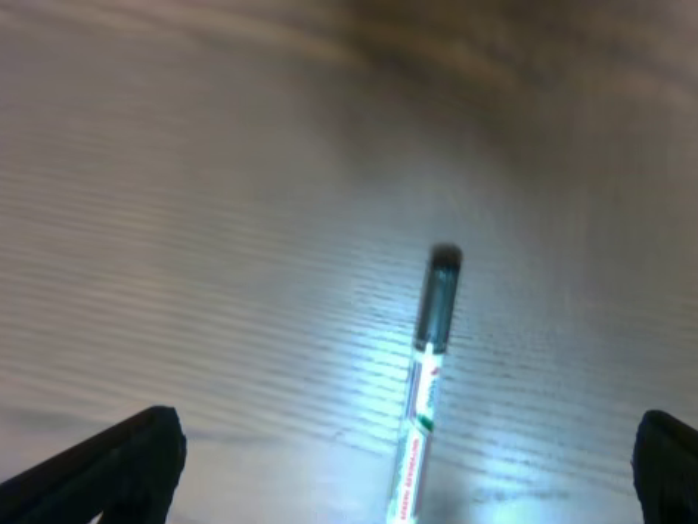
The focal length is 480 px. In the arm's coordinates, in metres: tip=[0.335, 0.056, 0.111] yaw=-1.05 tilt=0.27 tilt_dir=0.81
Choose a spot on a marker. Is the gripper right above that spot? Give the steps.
Marker: at (430, 347)
Where the gripper would land: (421, 296)
Error right in the picture ≈ 0.004 m
Error up in the picture ≈ -0.021 m
Picture right, in the arm's axes = (cos(yaw), sin(yaw)) = (cos(-1.05), sin(-1.05)) = (0.498, -0.867)
Picture up, in the arm's axes = (-sin(yaw), cos(yaw)) = (0.867, 0.498)
Move = error right × picture right + error up × picture up = 0.004 × (0.498, -0.867) + (-0.021) × (0.867, 0.498) = (-0.016, -0.014) m
New position = tip + move = (0.335, 0.056) + (-0.016, -0.014) = (0.319, 0.042) m
Distance to move = √((-0.016)² + (-0.014)²) = 0.021 m
Lined up (within 0.02 m)? 0.021 ≥ 0.02, so no
